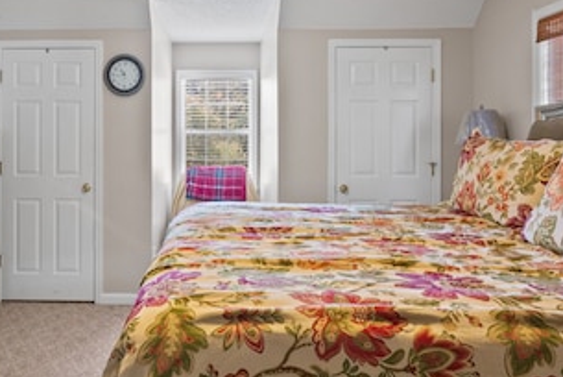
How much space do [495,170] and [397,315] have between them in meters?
1.54

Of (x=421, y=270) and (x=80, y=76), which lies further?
(x=80, y=76)

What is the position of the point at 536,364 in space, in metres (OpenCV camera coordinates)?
(0.50, 0.35, 1.16)

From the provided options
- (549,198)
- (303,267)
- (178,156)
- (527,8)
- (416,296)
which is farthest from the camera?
(178,156)

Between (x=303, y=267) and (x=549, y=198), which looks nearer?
(x=303, y=267)

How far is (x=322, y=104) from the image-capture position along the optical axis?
13.2ft

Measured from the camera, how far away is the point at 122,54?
374 cm

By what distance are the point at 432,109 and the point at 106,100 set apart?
253 cm

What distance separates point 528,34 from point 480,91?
0.65 meters

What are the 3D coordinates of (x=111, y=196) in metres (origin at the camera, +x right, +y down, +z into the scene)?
(-1.33, 0.06, 3.85)

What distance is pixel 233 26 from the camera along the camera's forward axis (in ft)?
14.5

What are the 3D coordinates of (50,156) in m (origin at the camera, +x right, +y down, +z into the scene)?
(-1.80, -0.25, 3.77)

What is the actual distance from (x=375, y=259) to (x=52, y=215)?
9.88ft

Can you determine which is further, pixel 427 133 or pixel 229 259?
pixel 427 133

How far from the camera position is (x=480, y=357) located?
1.15m

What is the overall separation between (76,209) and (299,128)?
6.09 ft

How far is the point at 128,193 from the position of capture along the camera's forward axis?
3.86m

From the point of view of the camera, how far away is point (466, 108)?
410cm

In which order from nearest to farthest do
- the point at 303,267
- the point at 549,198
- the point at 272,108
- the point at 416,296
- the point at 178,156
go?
the point at 416,296 < the point at 303,267 < the point at 549,198 < the point at 272,108 < the point at 178,156

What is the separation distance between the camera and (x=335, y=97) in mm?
4006

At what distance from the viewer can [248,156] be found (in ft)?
17.8

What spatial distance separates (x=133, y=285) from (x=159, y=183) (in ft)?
2.63

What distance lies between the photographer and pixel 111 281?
3897 millimetres
